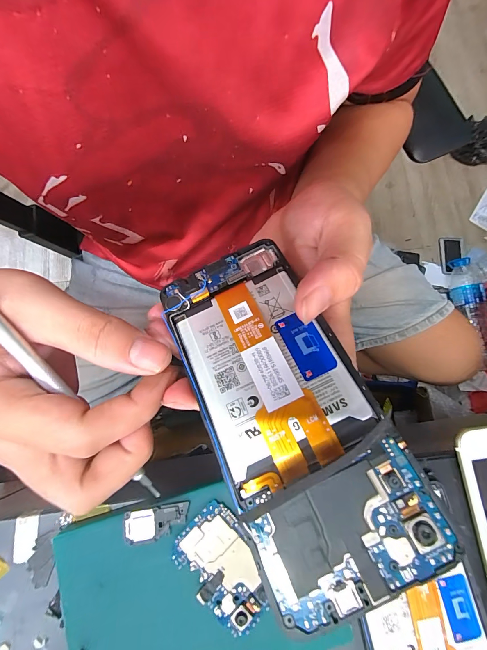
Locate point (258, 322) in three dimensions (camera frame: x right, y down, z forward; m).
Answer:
(0.008, -0.001, 0.147)

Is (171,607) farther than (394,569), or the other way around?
(171,607)

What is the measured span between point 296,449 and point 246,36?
21.8 centimetres

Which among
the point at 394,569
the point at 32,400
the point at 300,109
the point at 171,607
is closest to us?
the point at 394,569

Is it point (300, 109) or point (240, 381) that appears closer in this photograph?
point (240, 381)

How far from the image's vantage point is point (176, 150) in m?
0.221

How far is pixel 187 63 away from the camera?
0.555ft

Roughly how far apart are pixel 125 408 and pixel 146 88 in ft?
0.613

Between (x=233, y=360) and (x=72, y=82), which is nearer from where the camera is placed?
(x=233, y=360)

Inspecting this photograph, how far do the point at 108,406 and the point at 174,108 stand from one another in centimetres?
18.7

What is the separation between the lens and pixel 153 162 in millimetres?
227

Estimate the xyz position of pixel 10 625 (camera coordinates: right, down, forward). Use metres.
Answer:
(-0.151, 0.195, 0.191)

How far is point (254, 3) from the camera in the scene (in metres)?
0.154

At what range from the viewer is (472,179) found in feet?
3.512

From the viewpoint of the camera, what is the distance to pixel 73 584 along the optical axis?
17.9cm

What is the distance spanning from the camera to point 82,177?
221 millimetres

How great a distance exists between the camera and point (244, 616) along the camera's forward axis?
0.175 metres

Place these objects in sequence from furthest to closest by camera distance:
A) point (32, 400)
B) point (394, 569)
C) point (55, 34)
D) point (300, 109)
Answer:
point (300, 109), point (55, 34), point (32, 400), point (394, 569)

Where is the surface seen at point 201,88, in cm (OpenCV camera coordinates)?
(-2.6, -14.5, 18.1)

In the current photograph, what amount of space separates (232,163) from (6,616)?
0.353 m

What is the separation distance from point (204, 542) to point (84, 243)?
1.484 ft

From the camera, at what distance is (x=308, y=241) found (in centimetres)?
16.7
